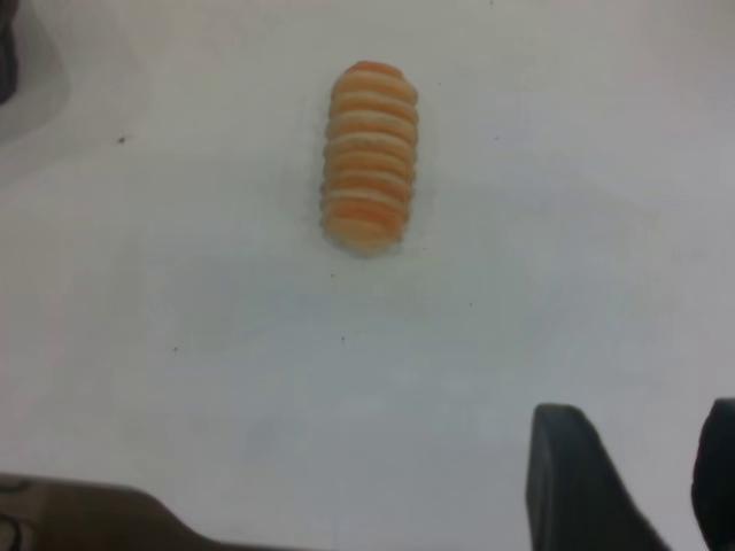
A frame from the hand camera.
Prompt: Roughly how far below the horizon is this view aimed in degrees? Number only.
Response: 64

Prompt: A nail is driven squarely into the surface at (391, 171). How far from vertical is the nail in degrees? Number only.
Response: 23

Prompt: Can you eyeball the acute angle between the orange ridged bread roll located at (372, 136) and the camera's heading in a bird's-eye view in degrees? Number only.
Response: 1

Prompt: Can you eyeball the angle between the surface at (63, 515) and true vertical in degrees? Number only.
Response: 87

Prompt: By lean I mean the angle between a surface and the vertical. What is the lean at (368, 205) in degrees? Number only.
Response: 77

